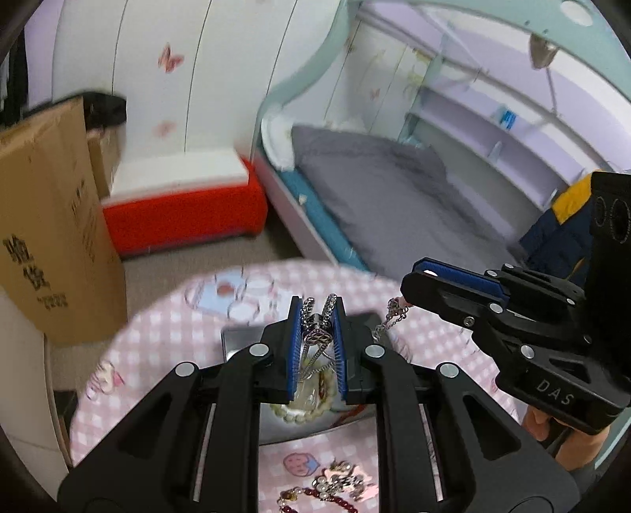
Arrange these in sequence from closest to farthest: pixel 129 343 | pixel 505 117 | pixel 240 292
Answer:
pixel 129 343 < pixel 240 292 < pixel 505 117

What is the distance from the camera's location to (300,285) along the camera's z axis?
0.290 m

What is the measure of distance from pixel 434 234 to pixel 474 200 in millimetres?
792

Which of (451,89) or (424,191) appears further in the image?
(451,89)

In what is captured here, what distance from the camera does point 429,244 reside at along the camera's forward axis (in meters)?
0.815

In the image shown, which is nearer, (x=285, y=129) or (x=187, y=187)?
(x=187, y=187)

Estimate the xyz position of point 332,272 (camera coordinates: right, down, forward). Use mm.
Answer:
(19, 39, 322)

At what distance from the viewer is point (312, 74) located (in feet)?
3.429

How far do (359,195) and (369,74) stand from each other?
0.896m

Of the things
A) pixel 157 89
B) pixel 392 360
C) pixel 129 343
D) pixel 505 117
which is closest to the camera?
pixel 392 360

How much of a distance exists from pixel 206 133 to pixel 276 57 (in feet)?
1.681

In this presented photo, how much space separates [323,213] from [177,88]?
87.6 centimetres

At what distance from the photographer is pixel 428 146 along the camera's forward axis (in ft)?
5.147

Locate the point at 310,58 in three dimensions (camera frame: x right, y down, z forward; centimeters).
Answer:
(-3.4, -94.0, 99.1)

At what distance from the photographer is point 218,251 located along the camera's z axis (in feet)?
3.709

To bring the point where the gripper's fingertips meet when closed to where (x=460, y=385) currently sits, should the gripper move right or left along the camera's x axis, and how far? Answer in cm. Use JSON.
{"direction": "right", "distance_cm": 4.3}

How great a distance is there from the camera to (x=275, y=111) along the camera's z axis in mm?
1104

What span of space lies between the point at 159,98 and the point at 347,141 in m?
0.935

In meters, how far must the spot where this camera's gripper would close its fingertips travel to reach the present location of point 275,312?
0.138

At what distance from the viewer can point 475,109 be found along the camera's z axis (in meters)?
1.148

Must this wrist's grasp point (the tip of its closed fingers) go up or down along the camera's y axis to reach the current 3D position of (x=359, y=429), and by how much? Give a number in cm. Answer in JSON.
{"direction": "down", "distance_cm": 14.7}

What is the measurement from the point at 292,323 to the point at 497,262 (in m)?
1.100

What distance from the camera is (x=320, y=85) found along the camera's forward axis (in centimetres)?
113.5

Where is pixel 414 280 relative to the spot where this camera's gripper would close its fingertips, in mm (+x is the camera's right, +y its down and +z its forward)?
(46, -17, -21)

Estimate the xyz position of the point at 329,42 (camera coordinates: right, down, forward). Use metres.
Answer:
(0.060, -1.023, 0.936)

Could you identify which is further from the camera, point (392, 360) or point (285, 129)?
point (285, 129)

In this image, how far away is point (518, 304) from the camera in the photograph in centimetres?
10.4
